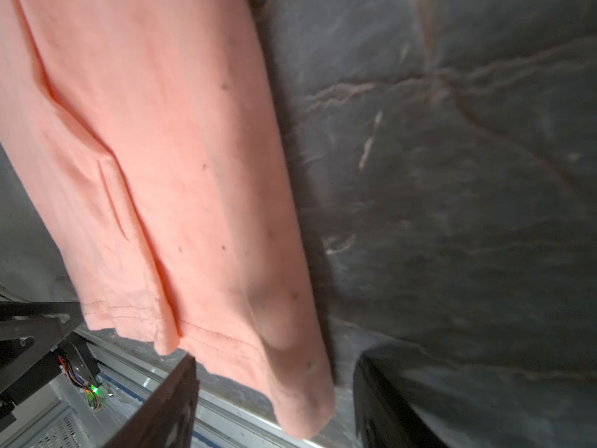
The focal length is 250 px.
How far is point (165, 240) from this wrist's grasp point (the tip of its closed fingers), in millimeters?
68

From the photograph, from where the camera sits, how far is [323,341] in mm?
99

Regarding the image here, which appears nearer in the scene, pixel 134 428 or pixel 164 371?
pixel 134 428

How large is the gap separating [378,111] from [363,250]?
0.04 m

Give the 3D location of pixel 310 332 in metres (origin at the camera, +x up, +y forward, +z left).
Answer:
(-0.035, 0.086, -0.004)

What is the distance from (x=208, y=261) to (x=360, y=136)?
0.238ft

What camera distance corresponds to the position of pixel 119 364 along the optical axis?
0.799ft

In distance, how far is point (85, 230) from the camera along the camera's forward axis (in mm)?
134

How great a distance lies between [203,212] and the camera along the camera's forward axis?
0.293 ft

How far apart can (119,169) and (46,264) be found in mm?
238

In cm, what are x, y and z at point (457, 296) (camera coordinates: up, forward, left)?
(-1.8, 7.1, -4.2)

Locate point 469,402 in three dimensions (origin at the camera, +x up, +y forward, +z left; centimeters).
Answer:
(-5.1, 8.1, -5.2)

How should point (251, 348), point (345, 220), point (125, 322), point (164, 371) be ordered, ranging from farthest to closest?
point (164, 371) → point (125, 322) → point (251, 348) → point (345, 220)

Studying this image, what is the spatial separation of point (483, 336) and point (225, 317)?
92mm

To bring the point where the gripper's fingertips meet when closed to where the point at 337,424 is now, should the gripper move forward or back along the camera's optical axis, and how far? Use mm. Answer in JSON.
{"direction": "forward", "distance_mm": 21}

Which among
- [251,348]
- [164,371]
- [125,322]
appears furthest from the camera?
[164,371]

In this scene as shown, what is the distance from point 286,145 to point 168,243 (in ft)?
0.23

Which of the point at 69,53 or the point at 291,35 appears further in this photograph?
the point at 69,53

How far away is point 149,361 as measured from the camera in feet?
0.66

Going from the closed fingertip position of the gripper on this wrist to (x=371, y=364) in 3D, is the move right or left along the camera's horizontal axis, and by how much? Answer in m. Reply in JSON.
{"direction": "right", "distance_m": 0.034}

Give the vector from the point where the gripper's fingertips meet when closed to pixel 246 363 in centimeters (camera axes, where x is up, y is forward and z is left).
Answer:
(-0.9, 1.8, 1.5)

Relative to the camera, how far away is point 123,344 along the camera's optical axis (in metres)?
0.22

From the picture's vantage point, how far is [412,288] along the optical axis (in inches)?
2.95

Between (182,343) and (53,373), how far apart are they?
337 mm

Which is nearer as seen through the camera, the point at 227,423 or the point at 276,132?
the point at 276,132

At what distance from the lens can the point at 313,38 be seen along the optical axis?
0.201 ft

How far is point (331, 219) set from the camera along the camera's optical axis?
0.08 m
